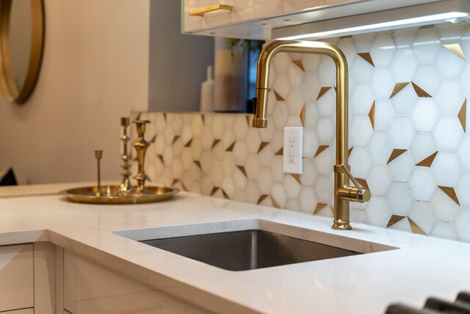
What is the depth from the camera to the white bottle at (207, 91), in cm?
229.3
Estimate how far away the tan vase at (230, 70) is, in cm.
216.4
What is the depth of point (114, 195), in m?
1.896
